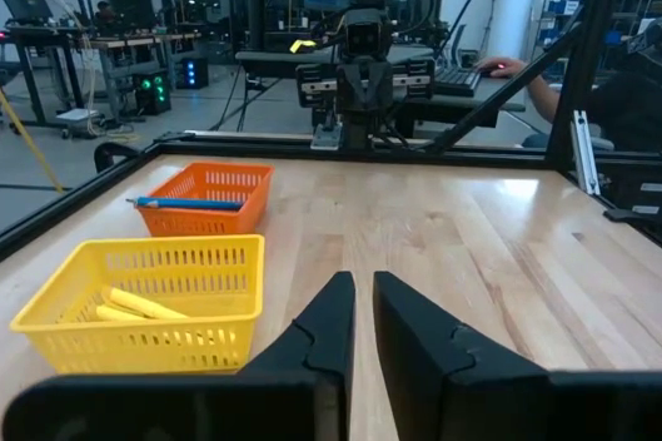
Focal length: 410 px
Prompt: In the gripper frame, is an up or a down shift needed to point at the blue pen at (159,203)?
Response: down

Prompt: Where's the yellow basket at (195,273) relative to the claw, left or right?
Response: left

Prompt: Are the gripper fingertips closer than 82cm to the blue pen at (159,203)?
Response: yes

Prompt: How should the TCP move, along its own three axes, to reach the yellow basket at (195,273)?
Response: left: 12.8cm / down: 11.0cm / forward: 22.4cm

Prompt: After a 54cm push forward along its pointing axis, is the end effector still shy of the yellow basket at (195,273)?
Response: no

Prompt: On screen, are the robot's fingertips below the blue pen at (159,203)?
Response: yes

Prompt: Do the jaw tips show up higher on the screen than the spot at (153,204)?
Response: no

